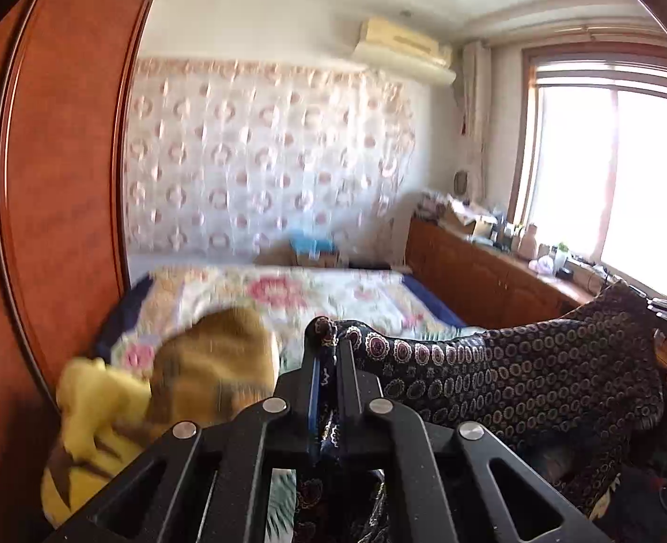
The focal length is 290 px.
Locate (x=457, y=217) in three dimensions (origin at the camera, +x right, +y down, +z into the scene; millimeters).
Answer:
(882, -384, 1929)

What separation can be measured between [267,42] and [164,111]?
89.6 centimetres

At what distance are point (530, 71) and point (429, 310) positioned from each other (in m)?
1.963

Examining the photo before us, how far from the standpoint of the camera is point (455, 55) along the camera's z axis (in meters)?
1.853

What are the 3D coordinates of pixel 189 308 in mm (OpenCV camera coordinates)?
(-570, 145, 1055)

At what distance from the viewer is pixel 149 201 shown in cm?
180.5

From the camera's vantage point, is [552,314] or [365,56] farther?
[365,56]

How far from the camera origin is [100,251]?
846 millimetres

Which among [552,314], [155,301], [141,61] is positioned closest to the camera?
[155,301]

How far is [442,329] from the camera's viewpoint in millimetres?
1214

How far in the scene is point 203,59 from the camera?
153.9 cm

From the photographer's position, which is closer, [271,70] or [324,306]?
[324,306]

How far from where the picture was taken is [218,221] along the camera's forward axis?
79.44 inches

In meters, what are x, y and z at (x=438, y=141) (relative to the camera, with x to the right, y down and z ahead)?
(0.906, -1.128, 2.240)

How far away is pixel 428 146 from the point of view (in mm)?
2243

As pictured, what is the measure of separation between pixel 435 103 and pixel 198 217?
2141 mm

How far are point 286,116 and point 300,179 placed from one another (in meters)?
0.498

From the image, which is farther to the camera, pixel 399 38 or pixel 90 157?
pixel 399 38

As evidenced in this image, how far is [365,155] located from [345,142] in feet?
0.620

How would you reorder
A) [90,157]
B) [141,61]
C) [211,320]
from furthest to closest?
[141,61] → [90,157] → [211,320]

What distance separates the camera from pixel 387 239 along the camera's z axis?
242.8 cm

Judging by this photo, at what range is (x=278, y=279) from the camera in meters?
1.472

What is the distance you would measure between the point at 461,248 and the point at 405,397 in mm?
1949
